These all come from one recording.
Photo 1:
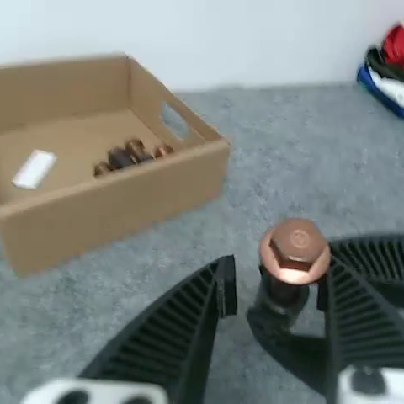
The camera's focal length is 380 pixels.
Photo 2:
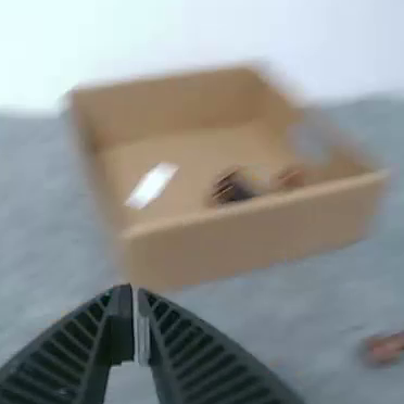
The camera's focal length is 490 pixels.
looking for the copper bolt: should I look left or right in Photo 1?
right
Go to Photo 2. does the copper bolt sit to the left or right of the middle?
right
